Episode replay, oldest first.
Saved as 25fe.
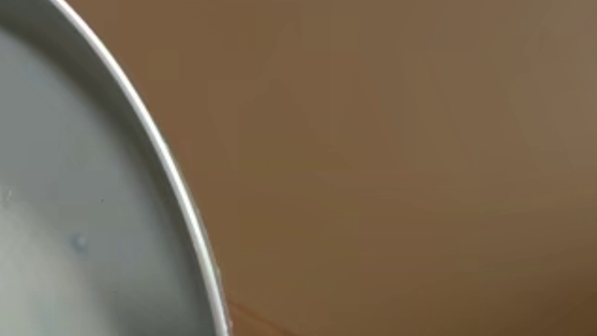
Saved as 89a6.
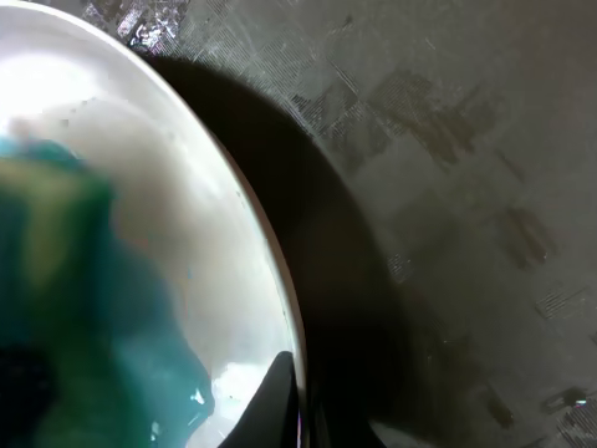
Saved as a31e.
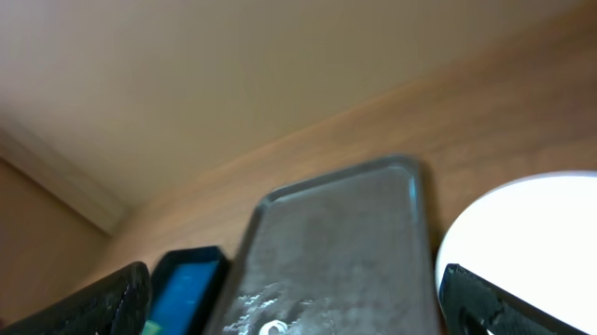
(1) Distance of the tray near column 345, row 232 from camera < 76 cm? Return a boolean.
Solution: true
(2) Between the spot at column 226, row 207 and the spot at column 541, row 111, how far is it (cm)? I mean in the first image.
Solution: 30.6 cm
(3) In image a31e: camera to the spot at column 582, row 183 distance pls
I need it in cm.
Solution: 25.6 cm
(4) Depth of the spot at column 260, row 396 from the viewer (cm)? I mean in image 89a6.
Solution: 7.1 cm
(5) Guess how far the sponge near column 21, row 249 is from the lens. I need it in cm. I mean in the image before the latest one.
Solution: 10.7 cm
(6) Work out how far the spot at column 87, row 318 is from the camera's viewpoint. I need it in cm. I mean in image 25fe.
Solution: 11.7 cm
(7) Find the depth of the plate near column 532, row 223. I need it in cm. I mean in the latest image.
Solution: 26.9 cm
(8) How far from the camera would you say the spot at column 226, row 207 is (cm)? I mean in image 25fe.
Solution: 59.3 cm
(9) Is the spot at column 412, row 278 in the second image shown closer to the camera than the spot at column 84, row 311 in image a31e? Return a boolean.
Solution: false
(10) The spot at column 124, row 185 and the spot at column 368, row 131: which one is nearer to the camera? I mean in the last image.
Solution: the spot at column 368, row 131
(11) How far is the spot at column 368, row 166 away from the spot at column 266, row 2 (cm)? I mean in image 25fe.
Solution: 18.8 cm
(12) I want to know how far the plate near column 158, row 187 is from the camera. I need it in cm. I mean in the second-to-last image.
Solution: 11.0 cm
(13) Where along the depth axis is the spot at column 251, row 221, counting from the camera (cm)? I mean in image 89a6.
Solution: 9.6 cm
